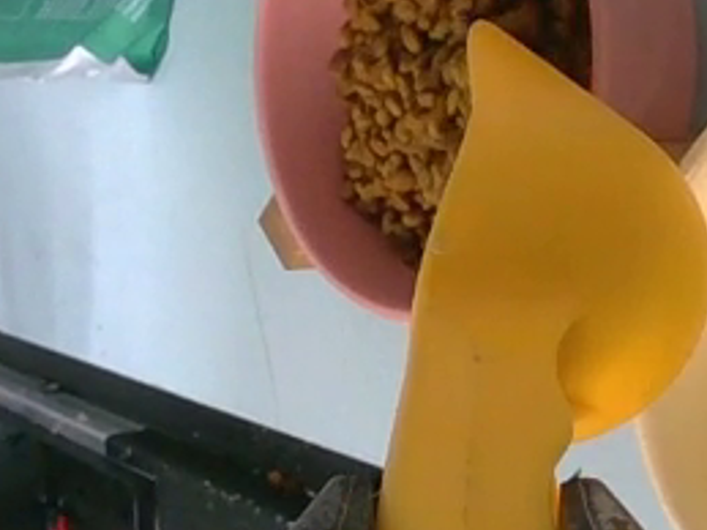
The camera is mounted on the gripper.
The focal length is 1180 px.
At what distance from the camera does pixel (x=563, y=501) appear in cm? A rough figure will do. 13 centimeters
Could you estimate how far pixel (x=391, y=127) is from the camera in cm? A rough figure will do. 31 centimeters
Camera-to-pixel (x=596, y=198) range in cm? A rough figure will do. 18 centimeters
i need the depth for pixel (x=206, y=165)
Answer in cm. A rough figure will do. 47 centimeters
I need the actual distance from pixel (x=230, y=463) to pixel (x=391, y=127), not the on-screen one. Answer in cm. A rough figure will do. 21 centimeters
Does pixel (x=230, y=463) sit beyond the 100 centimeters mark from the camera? no
